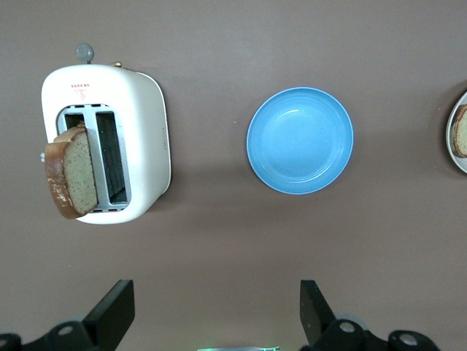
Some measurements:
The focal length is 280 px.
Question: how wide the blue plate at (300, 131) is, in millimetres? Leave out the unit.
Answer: 197

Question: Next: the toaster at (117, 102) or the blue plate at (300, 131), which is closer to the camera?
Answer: toaster

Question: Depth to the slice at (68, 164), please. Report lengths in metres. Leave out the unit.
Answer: 0.330

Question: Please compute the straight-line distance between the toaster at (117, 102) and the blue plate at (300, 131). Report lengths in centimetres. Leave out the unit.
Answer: 32.4

